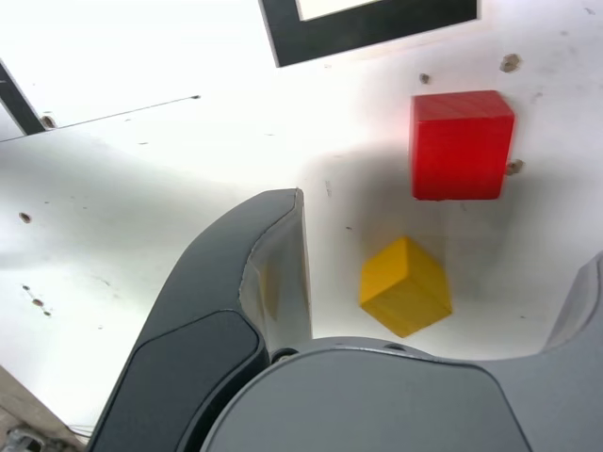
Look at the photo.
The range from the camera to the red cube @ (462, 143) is 15.9 cm.
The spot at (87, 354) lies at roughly 41.5 cm from the camera.
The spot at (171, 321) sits 7.5 cm from the camera.
